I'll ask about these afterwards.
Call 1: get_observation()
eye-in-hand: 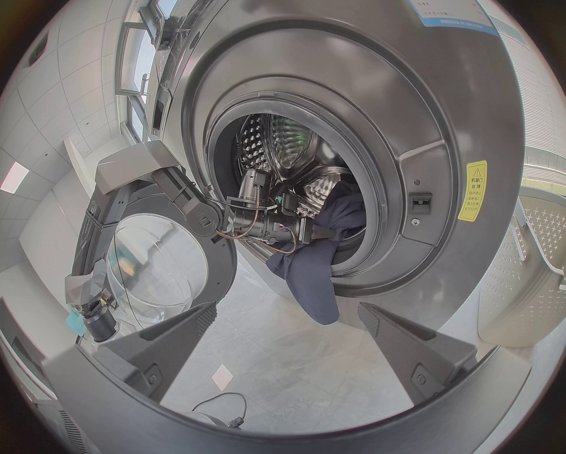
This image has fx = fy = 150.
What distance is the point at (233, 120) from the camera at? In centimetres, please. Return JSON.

{"answer_cm": 16.4}

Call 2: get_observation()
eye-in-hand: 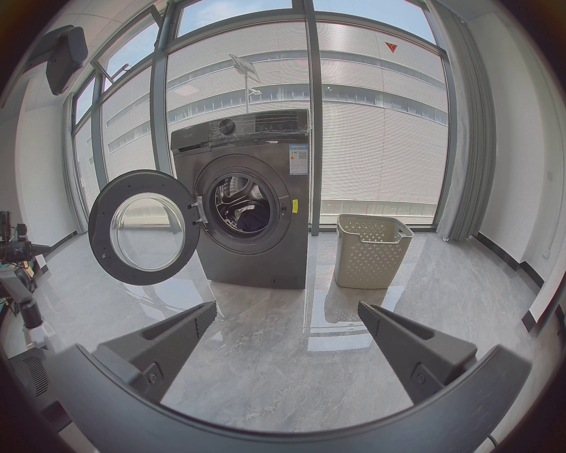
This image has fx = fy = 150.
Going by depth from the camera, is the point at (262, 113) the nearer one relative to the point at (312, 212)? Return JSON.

{"answer": true}

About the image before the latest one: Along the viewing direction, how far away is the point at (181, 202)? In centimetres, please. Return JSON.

{"answer_cm": 20.8}

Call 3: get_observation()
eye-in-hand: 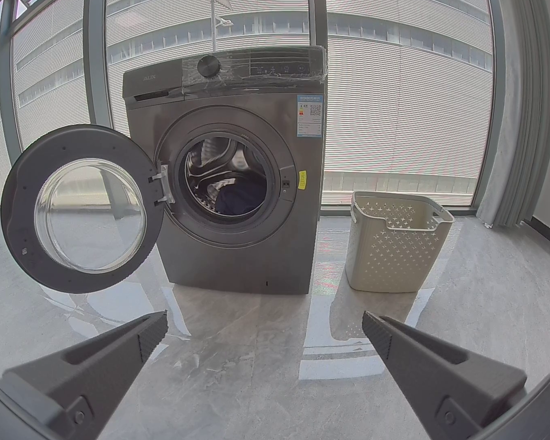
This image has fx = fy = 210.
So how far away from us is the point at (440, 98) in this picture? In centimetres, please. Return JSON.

{"answer_cm": 106.3}

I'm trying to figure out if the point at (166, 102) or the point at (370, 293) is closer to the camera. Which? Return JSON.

{"answer": "point at (166, 102)"}

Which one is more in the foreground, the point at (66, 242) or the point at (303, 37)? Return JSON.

{"answer": "point at (66, 242)"}

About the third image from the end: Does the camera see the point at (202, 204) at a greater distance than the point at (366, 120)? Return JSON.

{"answer": true}

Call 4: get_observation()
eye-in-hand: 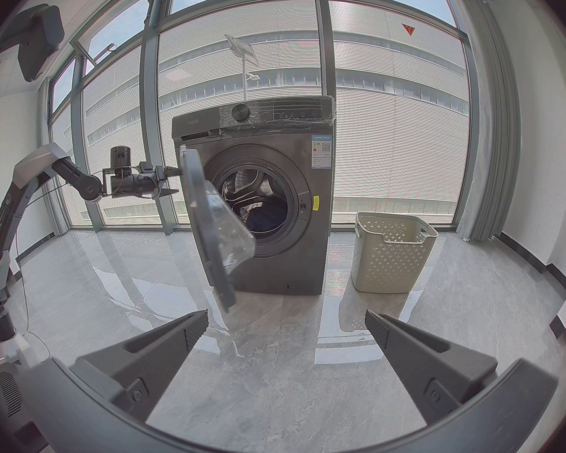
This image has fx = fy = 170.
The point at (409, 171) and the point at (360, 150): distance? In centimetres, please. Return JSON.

{"answer_cm": 48.7}

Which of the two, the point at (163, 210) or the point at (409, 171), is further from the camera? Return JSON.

{"answer": "point at (163, 210)"}

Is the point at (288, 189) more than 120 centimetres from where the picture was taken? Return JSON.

{"answer": false}

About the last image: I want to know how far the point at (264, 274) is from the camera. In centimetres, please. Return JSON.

{"answer_cm": 76.0}

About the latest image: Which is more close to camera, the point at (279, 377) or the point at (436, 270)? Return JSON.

{"answer": "point at (279, 377)"}

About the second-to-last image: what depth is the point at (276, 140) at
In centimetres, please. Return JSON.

{"answer_cm": 54.1}

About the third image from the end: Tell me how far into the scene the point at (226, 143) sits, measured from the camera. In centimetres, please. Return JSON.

{"answer_cm": 50.9}

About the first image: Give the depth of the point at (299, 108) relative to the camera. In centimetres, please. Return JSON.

{"answer_cm": 11.8}

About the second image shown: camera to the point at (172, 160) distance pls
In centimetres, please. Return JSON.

{"answer_cm": 130.2}

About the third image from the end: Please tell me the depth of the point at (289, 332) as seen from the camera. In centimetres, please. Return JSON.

{"answer_cm": 57.8}

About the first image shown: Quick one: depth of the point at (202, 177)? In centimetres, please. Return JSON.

{"answer_cm": 32.4}

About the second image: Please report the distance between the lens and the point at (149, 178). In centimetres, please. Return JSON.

{"answer_cm": 42.4}

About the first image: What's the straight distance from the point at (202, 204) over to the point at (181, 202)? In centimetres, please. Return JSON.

{"answer_cm": 3.5}

